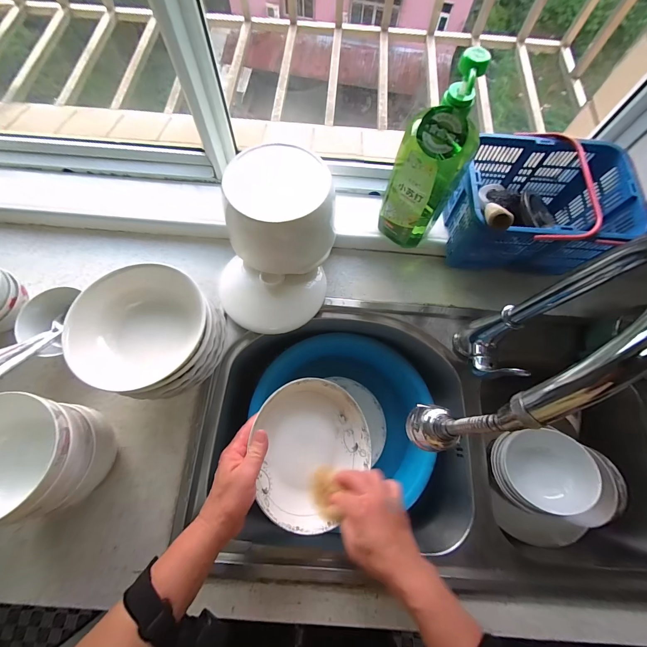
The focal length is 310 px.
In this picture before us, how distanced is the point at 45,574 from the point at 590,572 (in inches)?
30.17

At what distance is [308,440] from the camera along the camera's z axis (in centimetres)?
46.1

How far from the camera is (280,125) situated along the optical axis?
673 millimetres

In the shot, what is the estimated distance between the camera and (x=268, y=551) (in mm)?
458

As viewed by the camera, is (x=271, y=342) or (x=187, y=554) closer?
(x=187, y=554)

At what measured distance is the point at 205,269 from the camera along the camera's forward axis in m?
0.577

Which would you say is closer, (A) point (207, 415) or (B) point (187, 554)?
(B) point (187, 554)

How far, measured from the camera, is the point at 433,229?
0.577 m

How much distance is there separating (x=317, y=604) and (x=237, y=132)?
2.717ft

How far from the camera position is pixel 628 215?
454mm

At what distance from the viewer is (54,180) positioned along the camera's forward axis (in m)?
0.591

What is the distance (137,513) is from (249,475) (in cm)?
21.5

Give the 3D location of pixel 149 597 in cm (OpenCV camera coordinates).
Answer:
(-16.5, 25.9, 29.0)

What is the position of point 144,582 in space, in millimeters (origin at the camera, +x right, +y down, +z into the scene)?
(-174, 252, 298)

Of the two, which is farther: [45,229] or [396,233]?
[45,229]

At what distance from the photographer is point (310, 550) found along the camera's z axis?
47.8cm

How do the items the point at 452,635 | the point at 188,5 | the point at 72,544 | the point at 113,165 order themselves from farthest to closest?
the point at 113,165, the point at 72,544, the point at 188,5, the point at 452,635

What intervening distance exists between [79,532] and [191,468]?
0.162 metres

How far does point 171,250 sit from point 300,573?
58.4 cm

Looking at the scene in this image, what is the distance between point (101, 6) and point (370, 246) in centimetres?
103.4

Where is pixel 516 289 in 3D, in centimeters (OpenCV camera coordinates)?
(35.8, -6.4, 56.9)

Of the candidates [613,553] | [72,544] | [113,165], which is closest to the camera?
[72,544]

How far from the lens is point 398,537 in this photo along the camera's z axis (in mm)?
358
